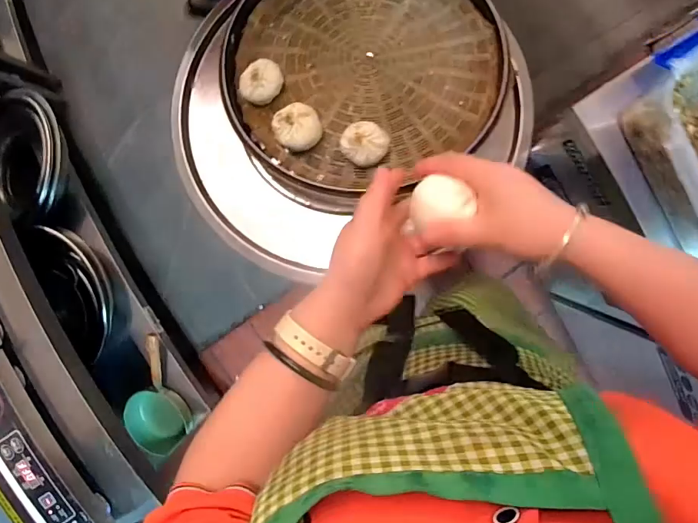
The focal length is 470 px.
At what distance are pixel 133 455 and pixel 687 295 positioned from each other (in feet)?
2.72

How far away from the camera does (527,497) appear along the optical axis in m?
0.17

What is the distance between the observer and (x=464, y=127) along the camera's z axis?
0.64 metres

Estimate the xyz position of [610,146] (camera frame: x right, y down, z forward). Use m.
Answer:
(0.282, -0.124, 0.442)

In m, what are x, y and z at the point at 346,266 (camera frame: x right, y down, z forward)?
(-0.002, 0.004, 0.349)

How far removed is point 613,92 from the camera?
1.500ft

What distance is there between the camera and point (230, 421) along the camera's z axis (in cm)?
32.5

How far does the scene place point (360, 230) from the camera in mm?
353

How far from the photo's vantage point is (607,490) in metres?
0.17

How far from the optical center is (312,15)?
0.66 meters

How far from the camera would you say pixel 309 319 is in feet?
1.14

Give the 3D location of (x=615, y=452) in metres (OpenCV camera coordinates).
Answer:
(0.121, 0.089, 0.179)

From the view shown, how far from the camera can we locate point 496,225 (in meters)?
0.34
